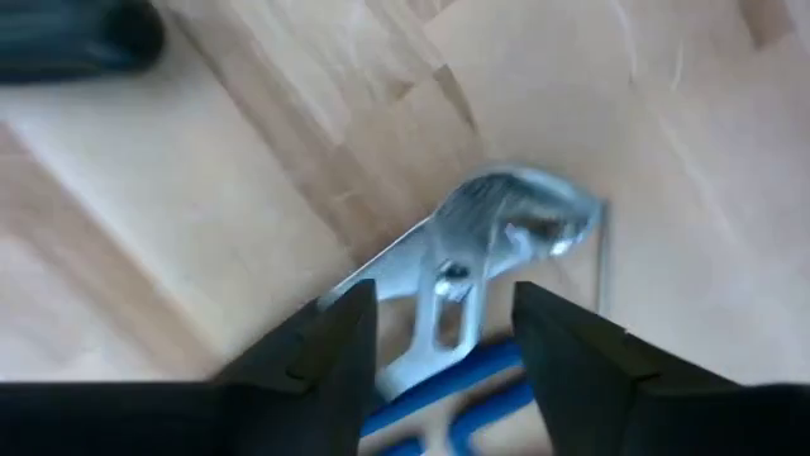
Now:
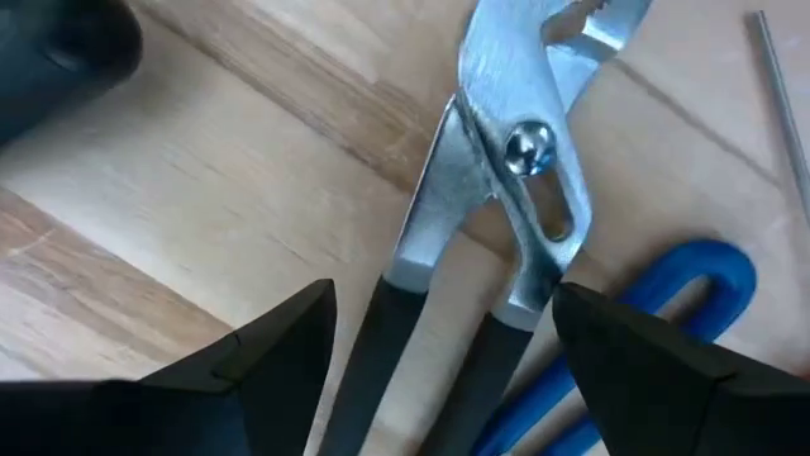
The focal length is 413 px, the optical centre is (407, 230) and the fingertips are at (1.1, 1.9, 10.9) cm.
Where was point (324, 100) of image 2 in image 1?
[296, 143]
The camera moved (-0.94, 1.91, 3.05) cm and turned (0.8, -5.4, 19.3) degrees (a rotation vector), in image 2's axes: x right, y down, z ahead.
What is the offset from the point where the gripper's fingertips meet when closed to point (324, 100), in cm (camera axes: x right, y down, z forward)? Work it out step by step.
Same point in image 1: (296, 143)
Lens distortion: small
With the camera's turn undone = (296, 143) rotated by (-0.8, 5.4, -19.3) degrees = (316, 185)
Disparity in y = 185 - 100 = 85 px
Pixels from centre = 185 - 230 = -45 px
Depth = (focal length · move down - pixels from centre · move ahead) / disparity = (413 · 1.91 - (-45) · 3.05) / 85 = (788.83 - (-137.25)) / 85 = 926.08 / 85 = 10.9 cm
Right of the camera = (x - centre x) · depth / focal length = (324 - 407) · 10.9 / 413 = -2.2 cm
Down from the camera = (y - centre y) · depth / focal length = (100 - 230) · 10.9 / 413 = -3.4 cm
From the fingertips = (right, down, depth) - fingertips = (-2.2, -3.4, 10.9) - (1.1, 1.9, 10.9) = (-3.3, -5.3, 0.0) cm
Would closing now pinch that exact spot? no
